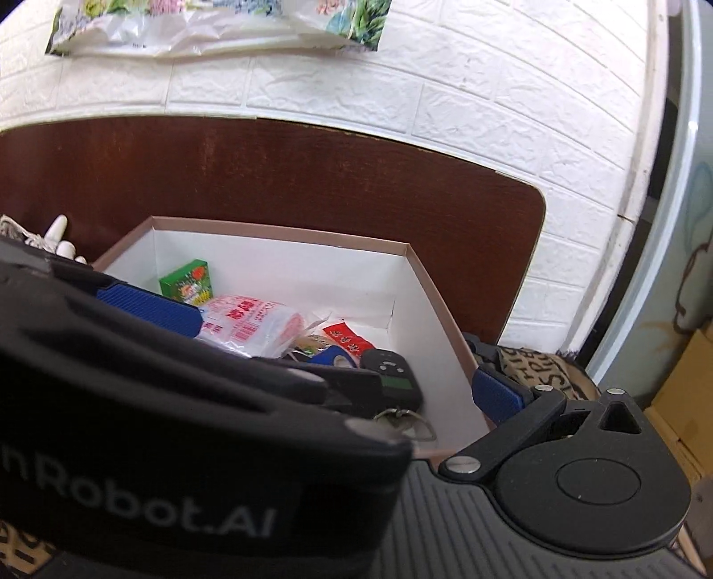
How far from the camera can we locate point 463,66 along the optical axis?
33.0 centimetres

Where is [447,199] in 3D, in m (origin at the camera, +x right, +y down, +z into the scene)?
(0.093, -0.101, 0.363)

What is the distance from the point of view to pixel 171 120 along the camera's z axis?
0.946 ft

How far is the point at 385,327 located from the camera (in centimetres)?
41.8

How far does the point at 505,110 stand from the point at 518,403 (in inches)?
15.75

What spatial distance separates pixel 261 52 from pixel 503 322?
18.45 inches

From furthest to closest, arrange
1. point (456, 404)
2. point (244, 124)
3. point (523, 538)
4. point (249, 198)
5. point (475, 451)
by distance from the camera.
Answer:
point (249, 198), point (244, 124), point (456, 404), point (475, 451), point (523, 538)

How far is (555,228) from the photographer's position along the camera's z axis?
44.7 cm

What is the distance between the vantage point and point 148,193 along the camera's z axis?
31.9cm

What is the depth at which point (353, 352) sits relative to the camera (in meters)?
0.363

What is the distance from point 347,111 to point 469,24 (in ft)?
0.652

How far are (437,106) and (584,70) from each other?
0.860 feet

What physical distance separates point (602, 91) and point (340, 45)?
1.327 feet

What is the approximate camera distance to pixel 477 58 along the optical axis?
0.325 m

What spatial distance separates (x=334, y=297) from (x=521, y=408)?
1.030 ft

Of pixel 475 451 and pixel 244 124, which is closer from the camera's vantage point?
pixel 475 451

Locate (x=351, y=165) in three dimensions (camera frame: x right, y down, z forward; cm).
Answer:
(-1.5, -13.0, 33.8)

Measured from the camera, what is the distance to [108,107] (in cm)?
28.0

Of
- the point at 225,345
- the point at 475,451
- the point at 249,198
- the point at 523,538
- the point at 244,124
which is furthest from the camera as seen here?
the point at 249,198

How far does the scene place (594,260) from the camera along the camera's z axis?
486 mm

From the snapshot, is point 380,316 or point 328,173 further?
point 380,316

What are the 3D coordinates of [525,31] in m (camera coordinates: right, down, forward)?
(0.213, -0.343, 0.308)

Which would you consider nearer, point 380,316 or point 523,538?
point 523,538
